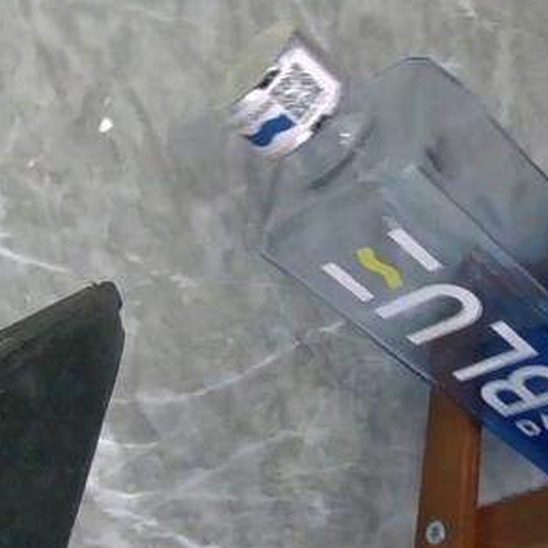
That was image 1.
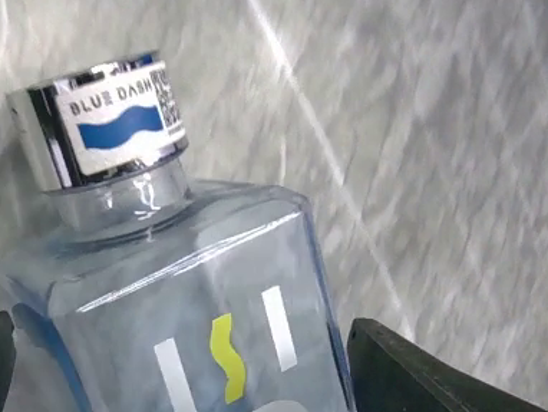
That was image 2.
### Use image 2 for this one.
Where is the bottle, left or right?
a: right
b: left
b

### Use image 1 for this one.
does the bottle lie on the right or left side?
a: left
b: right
b

